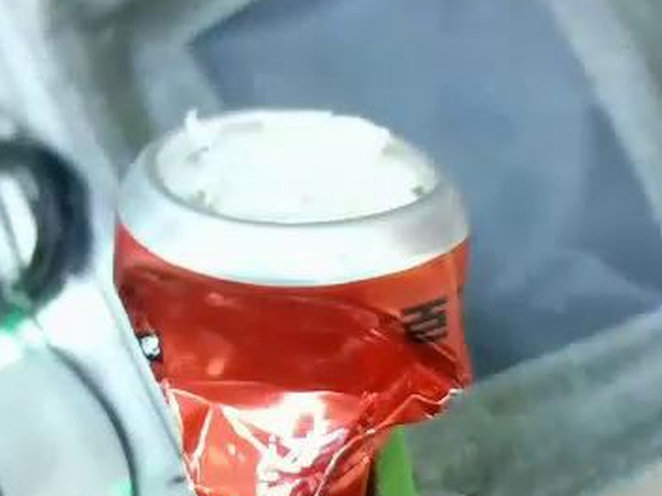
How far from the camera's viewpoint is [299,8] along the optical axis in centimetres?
30.7

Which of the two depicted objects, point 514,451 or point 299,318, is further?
point 514,451

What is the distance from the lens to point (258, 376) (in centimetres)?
10.2

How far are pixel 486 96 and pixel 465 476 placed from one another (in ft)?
0.559

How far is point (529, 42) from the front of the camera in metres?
0.289

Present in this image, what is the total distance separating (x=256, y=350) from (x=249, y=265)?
0.013m

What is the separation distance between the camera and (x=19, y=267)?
47.6 cm

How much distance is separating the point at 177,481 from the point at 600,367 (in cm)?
33.4

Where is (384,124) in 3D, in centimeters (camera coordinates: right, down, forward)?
(2.5, -5.6, 30.7)

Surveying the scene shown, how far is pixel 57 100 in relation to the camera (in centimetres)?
48.4

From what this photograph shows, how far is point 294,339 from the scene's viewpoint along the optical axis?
0.102 metres

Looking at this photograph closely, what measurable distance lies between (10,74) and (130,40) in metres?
0.240

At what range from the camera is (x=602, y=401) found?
28.6 centimetres

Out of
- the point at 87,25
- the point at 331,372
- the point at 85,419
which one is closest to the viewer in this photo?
the point at 331,372

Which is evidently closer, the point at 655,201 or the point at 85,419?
the point at 655,201

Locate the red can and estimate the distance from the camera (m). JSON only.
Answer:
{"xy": [296, 346], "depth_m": 0.102}

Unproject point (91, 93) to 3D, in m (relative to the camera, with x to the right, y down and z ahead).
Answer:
(-0.099, -0.065, 0.269)

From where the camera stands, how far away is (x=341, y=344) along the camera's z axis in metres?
0.102
